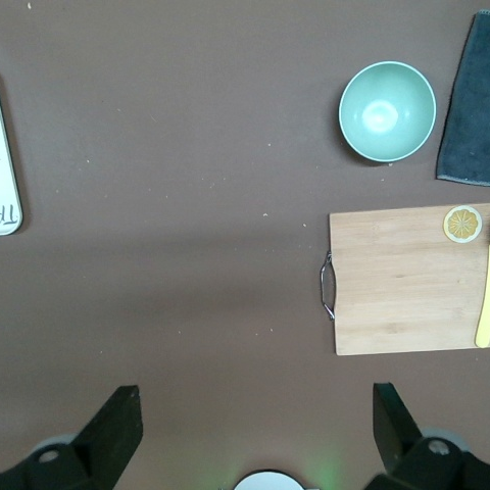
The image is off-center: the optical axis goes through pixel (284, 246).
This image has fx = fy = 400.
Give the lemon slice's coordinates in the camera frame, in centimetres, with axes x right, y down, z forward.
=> [27.6, -3.3, 61.0]
